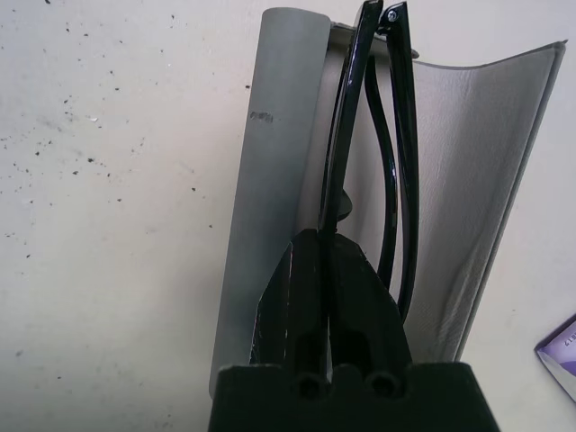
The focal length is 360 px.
> How far apart, point to point, are the black sunglasses seen at (408, 137) and pixel (433, 237)? Measure in centimetres. Just the number.
4.4
> Given pixel (234, 151) and pixel (283, 31), return the one closer to the camera.
pixel (283, 31)
> Tell me whether the black sunglasses seen at (408, 137) is closer to the camera than pixel (116, 286). Return a boolean.
true
> From the camera's point of view, is pixel (517, 324) or pixel (201, 242) farther away?
pixel (517, 324)
> depth of pixel (433, 237)
Measure in centimetres. Just the number.
14.2
